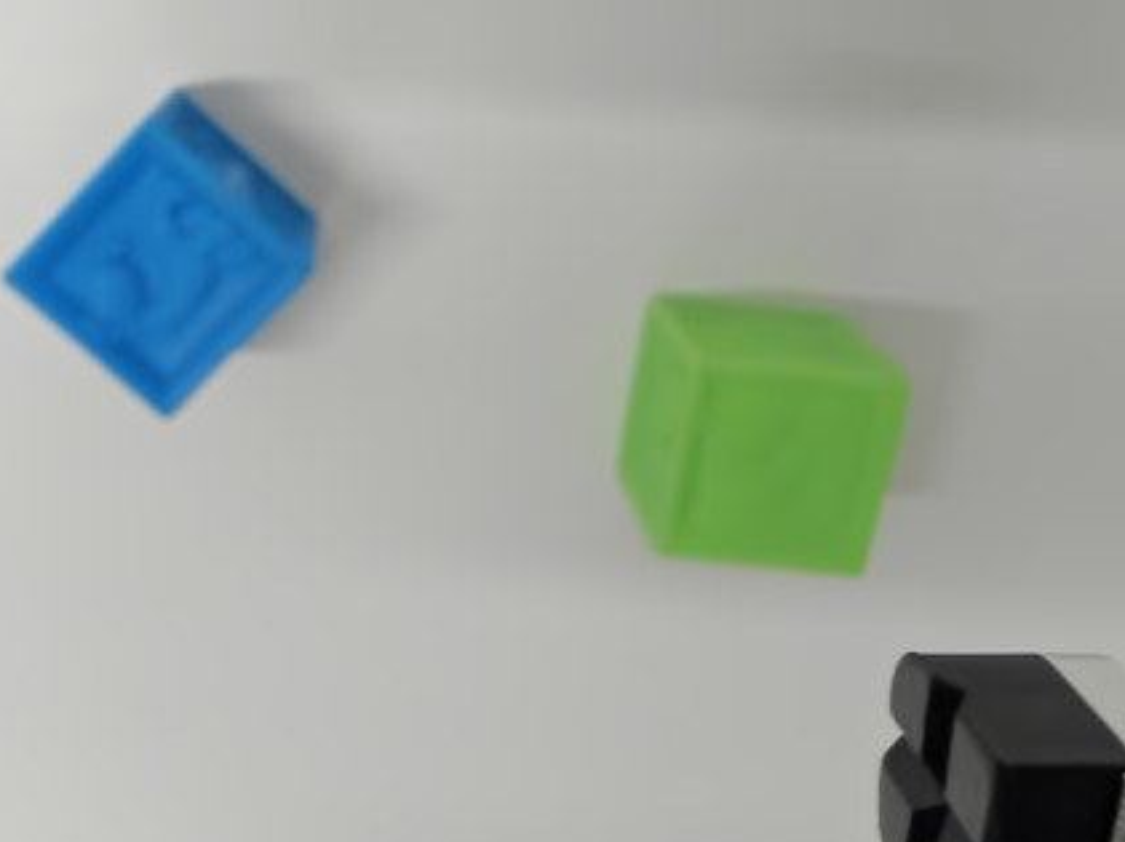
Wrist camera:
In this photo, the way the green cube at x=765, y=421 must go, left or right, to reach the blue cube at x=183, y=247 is left.
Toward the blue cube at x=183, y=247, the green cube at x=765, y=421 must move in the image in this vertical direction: up.
